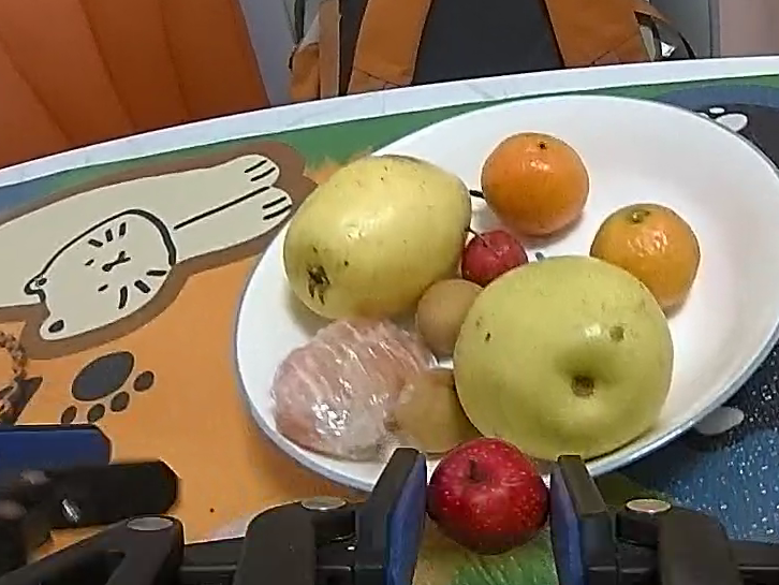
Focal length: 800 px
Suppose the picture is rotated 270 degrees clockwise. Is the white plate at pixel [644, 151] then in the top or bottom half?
Top

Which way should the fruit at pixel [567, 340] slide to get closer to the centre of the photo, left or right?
Left

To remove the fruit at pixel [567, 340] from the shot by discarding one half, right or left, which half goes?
Right

